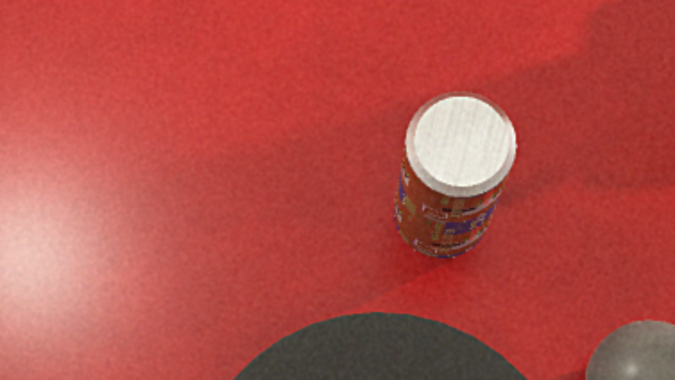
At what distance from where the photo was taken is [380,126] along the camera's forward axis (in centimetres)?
96.4

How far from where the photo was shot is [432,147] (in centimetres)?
82.0

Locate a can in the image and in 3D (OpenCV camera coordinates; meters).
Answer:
(452, 172), at (0.055, -0.008, 0.817)

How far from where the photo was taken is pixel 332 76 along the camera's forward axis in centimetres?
97.1

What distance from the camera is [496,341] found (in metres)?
0.931

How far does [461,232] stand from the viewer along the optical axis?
886 millimetres

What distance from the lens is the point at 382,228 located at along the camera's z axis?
3.108 ft

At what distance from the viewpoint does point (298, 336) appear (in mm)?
911
